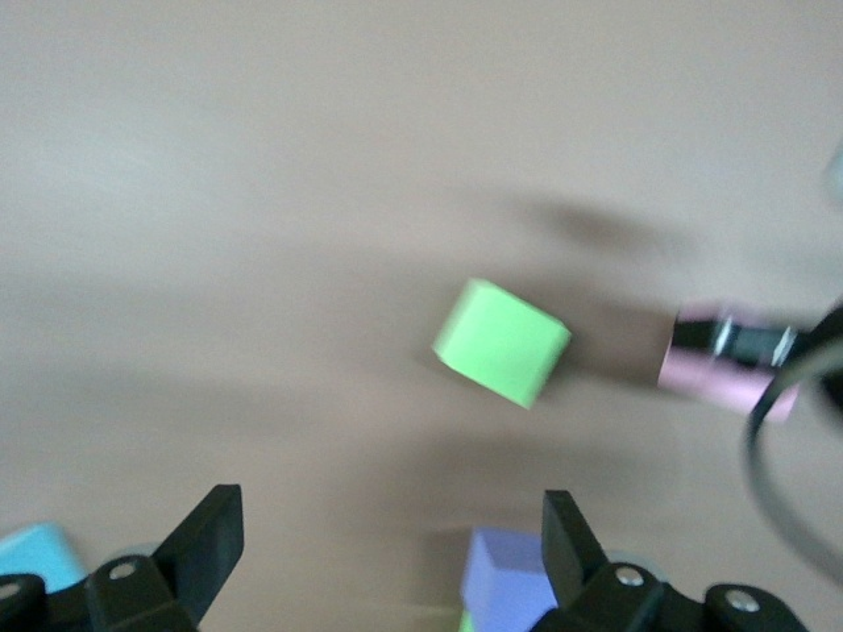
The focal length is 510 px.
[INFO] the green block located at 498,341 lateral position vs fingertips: 5.6 centimeters to the right.
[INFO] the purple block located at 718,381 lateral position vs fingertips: 19.7 centimeters to the right.
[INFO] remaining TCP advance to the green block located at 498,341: 16.3 centimeters.
